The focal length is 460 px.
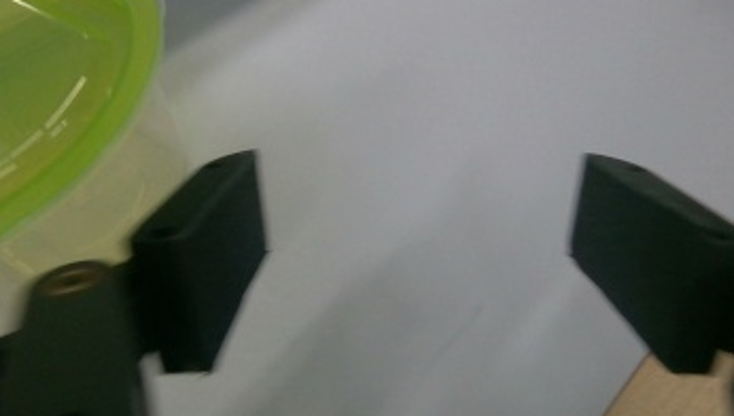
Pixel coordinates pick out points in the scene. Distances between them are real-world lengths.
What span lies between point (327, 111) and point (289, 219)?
4.9 cm

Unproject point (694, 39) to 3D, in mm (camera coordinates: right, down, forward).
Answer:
(147, -76, 196)

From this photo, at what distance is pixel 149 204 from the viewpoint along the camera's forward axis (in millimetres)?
168

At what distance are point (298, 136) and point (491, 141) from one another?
0.075m

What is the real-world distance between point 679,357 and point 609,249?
0.076 ft

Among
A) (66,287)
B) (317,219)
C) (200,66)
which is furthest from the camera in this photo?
(200,66)

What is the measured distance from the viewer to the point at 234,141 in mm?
179

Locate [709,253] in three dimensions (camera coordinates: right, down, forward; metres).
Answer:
(0.054, 0.007, 0.069)

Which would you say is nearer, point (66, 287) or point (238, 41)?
point (66, 287)

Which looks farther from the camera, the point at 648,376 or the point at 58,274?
the point at 648,376

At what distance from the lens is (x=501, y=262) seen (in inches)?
6.09

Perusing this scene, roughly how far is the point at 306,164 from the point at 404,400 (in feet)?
0.290

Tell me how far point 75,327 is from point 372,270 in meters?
0.100

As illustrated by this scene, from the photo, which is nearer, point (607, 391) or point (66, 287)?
point (66, 287)

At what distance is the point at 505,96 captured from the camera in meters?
0.185

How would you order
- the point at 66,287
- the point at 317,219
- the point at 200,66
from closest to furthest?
the point at 66,287 < the point at 317,219 < the point at 200,66

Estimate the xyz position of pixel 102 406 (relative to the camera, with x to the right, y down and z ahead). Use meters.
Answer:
(-0.029, 0.022, 0.052)

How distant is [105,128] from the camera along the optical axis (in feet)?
0.362

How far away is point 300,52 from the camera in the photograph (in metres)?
0.198

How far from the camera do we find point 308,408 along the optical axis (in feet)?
0.448

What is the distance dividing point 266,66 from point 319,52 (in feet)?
0.077

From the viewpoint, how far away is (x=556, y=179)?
168 millimetres

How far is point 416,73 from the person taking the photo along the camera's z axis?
0.629 feet
